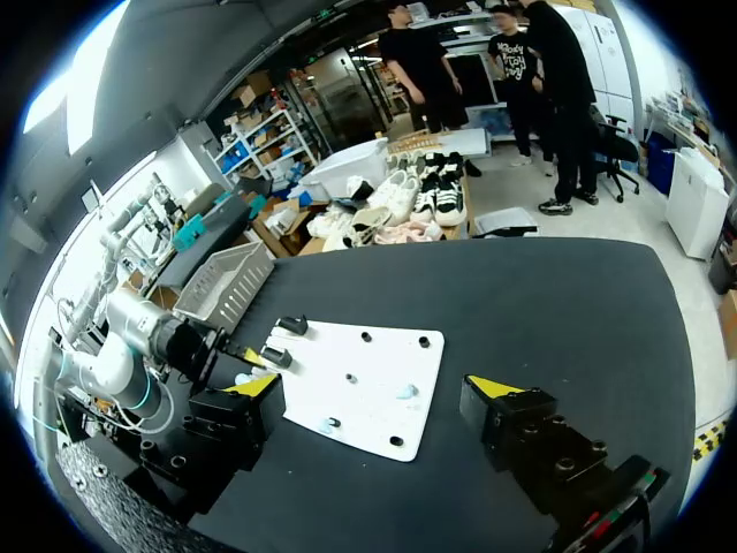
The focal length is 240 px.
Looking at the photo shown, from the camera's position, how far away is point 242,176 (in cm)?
383.6

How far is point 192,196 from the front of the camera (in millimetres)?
3360

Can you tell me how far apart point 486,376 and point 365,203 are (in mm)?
898

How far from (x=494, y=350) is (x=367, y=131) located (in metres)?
4.293

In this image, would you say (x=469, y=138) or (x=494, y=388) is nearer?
(x=494, y=388)

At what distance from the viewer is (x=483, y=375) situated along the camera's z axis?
0.237m

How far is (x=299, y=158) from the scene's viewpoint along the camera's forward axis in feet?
10.837

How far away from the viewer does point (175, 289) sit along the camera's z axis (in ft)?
3.894

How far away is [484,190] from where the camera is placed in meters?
1.778

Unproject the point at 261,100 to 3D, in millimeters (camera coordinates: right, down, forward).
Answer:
(-1645, -2780, 2494)

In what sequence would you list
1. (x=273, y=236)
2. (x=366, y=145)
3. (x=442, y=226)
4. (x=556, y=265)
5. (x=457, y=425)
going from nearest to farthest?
(x=457, y=425)
(x=556, y=265)
(x=442, y=226)
(x=366, y=145)
(x=273, y=236)

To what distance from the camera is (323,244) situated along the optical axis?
1.069 metres

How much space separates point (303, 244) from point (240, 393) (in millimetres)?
1987

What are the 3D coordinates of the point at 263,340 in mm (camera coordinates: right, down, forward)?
(-210, 97, 421)

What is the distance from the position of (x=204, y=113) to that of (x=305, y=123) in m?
2.657

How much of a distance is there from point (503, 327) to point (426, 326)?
0.101 meters

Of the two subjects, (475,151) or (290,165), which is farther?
(290,165)

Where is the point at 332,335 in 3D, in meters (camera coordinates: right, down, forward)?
(-0.061, 0.069, 0.352)

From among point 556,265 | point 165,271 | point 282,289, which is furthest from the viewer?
point 165,271

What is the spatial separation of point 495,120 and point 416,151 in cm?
184.4

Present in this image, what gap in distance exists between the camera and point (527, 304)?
265 mm

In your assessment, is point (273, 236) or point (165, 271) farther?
point (165, 271)

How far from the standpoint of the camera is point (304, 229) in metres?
1.902
